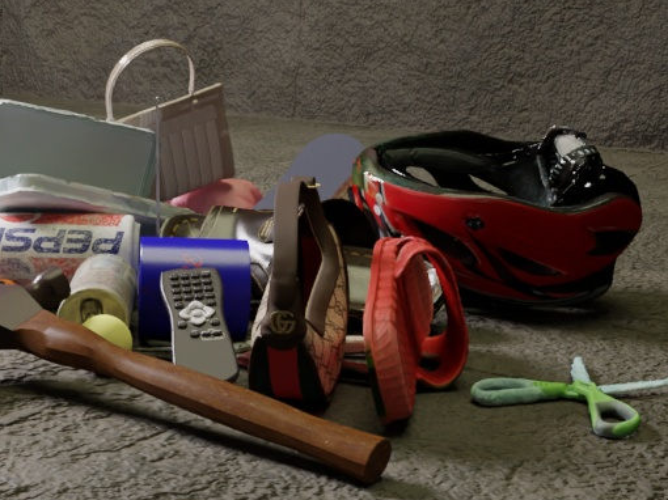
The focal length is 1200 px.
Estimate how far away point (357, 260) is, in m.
0.988
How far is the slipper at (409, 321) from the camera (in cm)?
84.2
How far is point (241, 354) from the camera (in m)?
0.883
